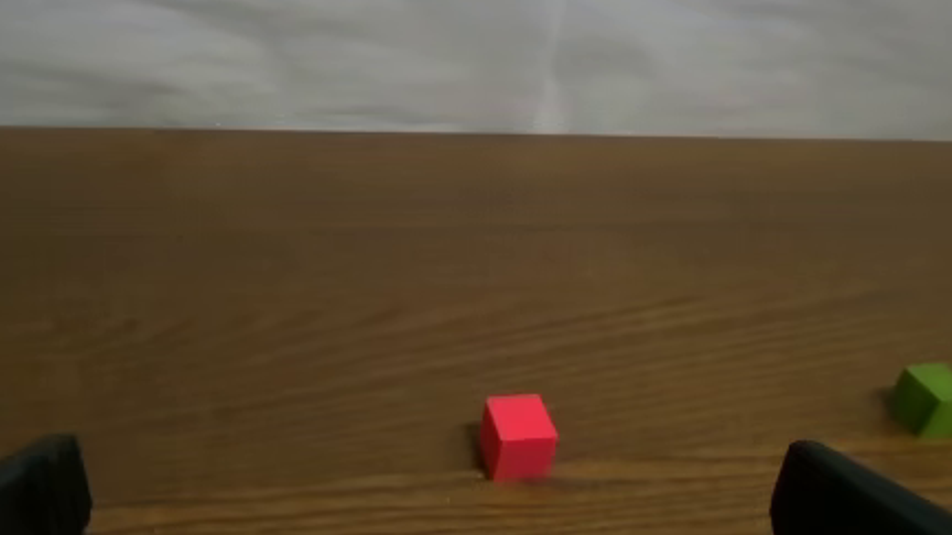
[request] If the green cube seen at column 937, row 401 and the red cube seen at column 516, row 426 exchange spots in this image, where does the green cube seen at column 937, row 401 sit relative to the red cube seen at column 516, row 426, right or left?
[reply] Left
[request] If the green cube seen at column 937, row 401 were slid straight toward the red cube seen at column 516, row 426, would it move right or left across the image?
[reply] Left
